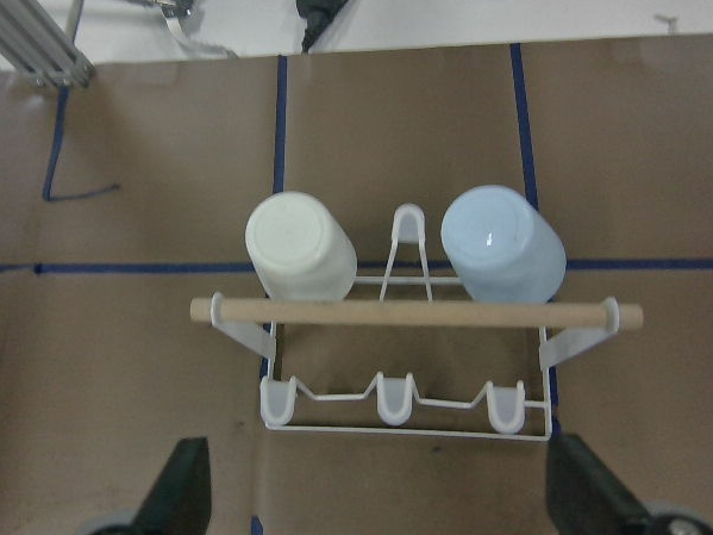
To aim at the cup near (x=505, y=252), must I shift up or down in what my camera sees?
A) down B) up
B
Tell me the along-axis distance from the gripper's tips to the cup near (x=505, y=252).
A) 4 in B) 7 in C) 14 in
B
